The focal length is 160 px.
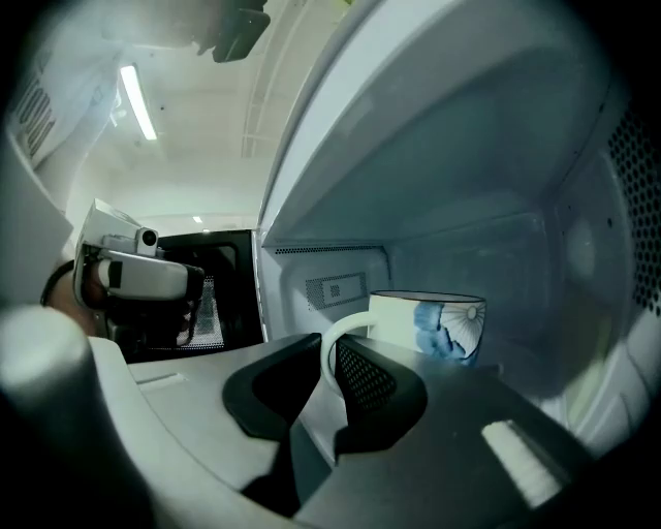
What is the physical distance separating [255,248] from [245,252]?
0.64 inches

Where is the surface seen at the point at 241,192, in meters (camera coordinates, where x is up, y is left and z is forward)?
(1.350, 1.821, 2.754)

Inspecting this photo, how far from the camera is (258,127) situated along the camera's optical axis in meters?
2.079

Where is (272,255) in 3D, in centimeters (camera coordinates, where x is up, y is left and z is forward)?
(0.5, 8.4, 21.4)

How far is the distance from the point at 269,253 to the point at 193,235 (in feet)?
0.377

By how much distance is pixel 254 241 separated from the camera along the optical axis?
202 mm

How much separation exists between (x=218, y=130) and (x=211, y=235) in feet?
10.782

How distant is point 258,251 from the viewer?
20.6 centimetres

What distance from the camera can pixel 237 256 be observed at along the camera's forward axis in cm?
19.8

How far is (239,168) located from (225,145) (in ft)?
1.814

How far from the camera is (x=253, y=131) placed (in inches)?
84.09

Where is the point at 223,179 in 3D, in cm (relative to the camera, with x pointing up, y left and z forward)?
(160.6, 215.5, 255.2)

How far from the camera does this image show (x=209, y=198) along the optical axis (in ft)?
8.048

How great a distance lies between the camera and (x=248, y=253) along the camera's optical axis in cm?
20.2

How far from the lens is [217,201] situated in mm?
2538

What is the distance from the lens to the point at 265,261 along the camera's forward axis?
0.210m
